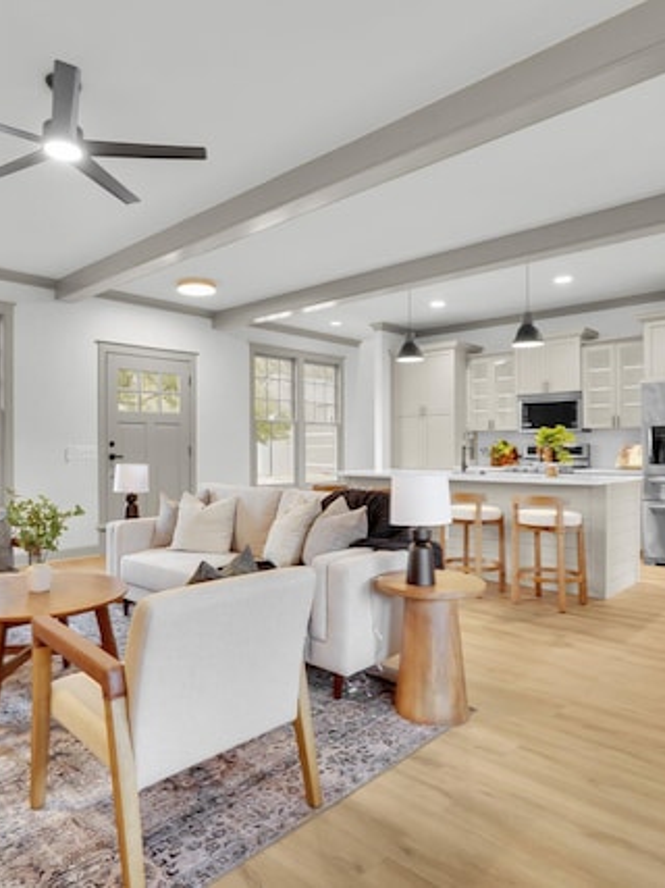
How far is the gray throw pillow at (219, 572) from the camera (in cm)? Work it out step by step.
Endpoints: (187, 581), (258, 562)
Physical size ≈ 31.9 cm
Size in pixels = √((258 - 187)² + (581 - 562)²) = 73 px
Focal length ≈ 620 px
Depth = focal length · physical size / size in pixels = 620 · 31.9 / 73 = 270.9 cm
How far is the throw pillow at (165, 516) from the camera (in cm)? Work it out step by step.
Endpoints: (169, 497), (161, 547)
Physical size ≈ 35.5 cm
Size in pixels = √((169 - 161)² + (547 - 497)²) = 51 px
Depth = focal length · physical size / size in pixels = 620 · 35.5 / 51 = 431.6 cm
